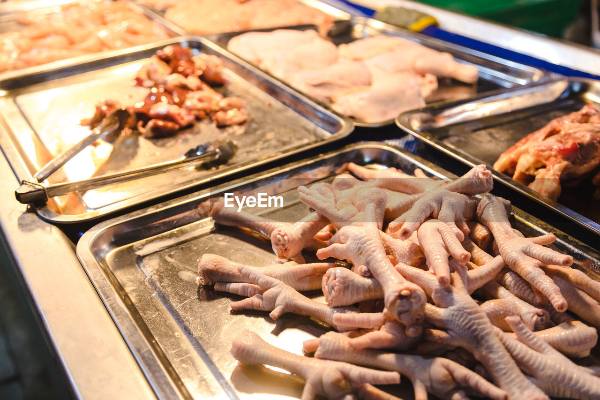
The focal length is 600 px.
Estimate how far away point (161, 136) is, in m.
0.62
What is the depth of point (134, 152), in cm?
60.2
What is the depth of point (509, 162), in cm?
53.9
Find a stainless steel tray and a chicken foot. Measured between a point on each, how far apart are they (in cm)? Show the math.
Stainless steel tray: at (446, 89), depth ≈ 71.8 cm
Chicken foot: at (299, 304), depth ≈ 42.4 cm
Difference across the image ≈ 27.3 cm
Depth difference = 71.8 - 42.4 = 29.4 cm
Straight-line distance = sqrt(difference across the image^2 + depth difference^2) = sqrt(27.3^2 + 29.4^2) = 40.1 cm
